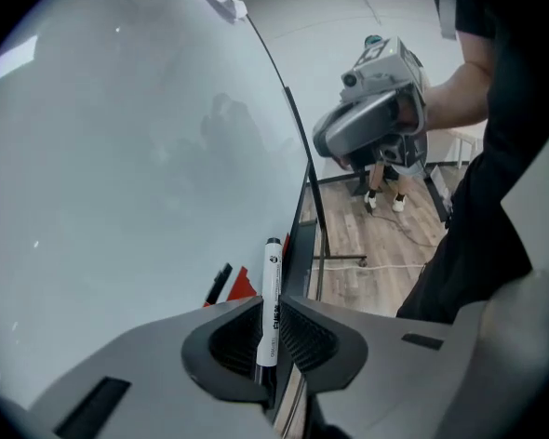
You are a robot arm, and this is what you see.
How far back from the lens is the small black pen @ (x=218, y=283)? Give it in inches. 4.3 in
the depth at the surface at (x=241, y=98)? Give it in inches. 6.6 in
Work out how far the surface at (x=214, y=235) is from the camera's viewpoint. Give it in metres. 0.113 m
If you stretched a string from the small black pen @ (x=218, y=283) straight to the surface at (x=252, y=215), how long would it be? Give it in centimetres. 8.9 cm
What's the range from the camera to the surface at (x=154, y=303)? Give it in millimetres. 58 mm
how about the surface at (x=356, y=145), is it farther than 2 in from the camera yes
